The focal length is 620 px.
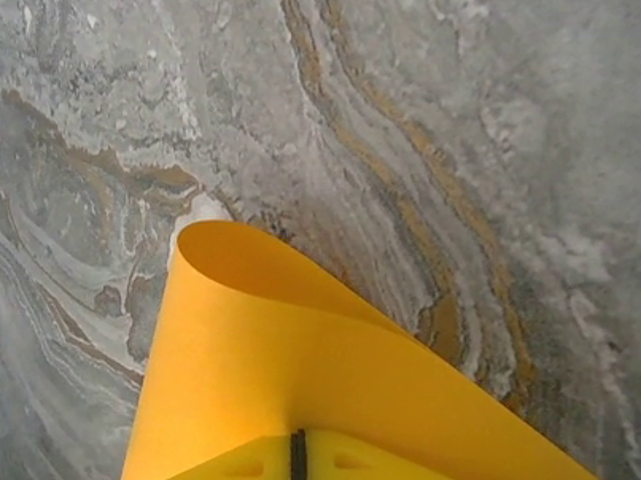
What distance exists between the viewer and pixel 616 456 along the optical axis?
69 millimetres

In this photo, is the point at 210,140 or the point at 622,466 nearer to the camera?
the point at 622,466

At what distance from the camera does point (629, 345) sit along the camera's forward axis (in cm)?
6.5

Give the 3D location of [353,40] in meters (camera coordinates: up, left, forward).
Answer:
(0.025, -0.004, 0.077)

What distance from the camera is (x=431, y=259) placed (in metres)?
0.077

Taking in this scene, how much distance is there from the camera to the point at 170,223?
0.106m

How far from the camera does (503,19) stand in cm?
6.6

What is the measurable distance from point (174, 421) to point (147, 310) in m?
0.022

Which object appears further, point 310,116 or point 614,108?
point 310,116

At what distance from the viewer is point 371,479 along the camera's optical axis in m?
0.075

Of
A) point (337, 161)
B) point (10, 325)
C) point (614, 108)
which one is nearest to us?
point (614, 108)

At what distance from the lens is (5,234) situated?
0.144 m

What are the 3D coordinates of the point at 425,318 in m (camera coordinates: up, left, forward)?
(-0.010, -0.013, 0.079)

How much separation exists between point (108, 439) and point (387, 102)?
3.93 inches

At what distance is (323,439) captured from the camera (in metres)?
0.087

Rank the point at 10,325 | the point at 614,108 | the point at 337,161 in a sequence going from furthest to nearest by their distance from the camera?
the point at 10,325 → the point at 337,161 → the point at 614,108

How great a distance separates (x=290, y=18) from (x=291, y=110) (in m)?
0.012

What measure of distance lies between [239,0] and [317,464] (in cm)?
6.4

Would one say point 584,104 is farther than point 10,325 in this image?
No

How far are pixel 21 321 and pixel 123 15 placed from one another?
84mm

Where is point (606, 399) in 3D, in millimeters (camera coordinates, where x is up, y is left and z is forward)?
(-17, -31, 68)

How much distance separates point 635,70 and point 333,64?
35 millimetres

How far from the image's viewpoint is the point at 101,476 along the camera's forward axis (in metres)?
0.140
